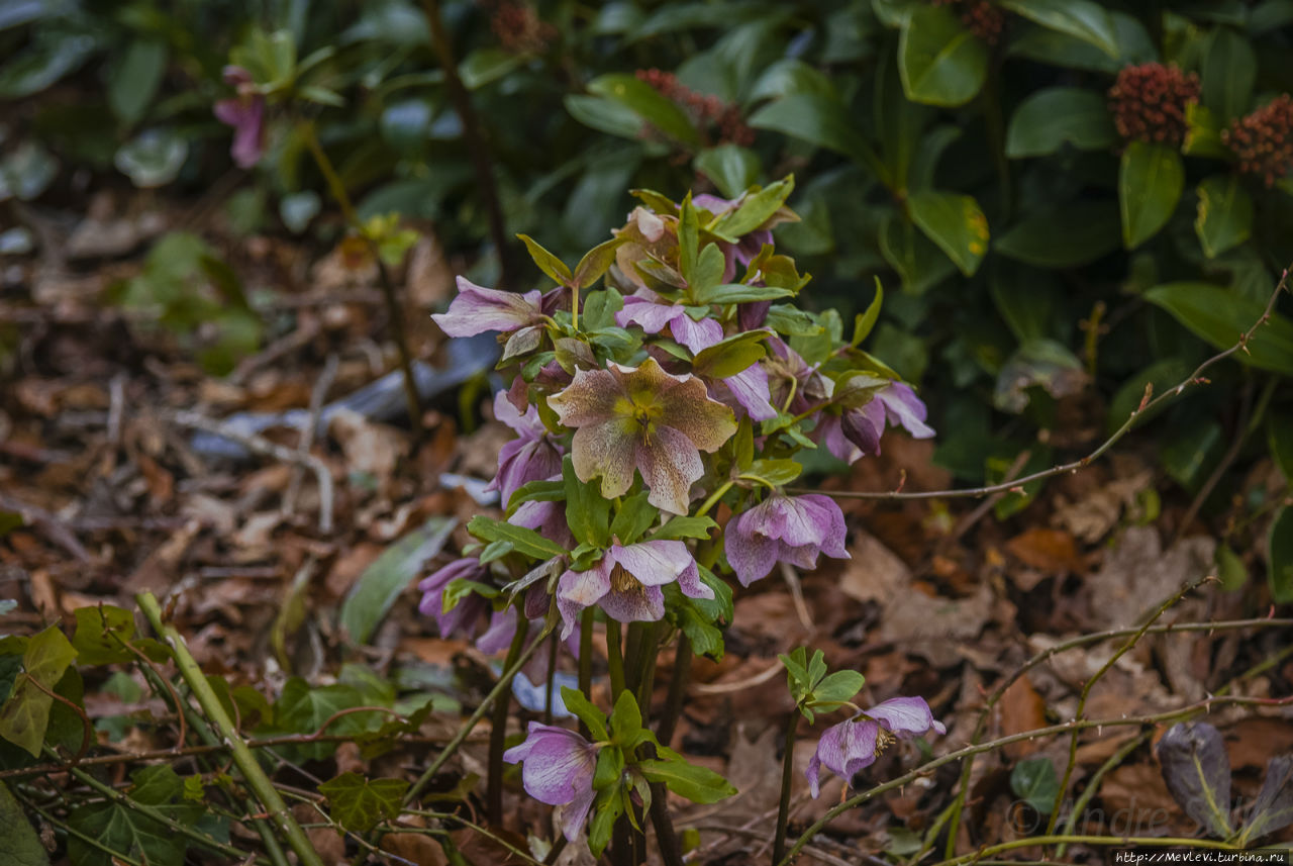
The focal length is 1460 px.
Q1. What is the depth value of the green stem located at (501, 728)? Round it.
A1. It's roughly 62 cm from the lens.

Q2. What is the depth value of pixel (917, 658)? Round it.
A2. It's roughly 77 cm from the lens.

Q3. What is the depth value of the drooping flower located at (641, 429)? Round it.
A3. It's roughly 52 cm from the lens.

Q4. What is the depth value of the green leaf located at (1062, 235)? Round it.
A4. It's roughly 85 cm from the lens.

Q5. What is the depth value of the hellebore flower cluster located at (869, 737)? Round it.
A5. It's roughly 53 cm from the lens.

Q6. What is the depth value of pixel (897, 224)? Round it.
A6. It's roughly 86 cm from the lens.

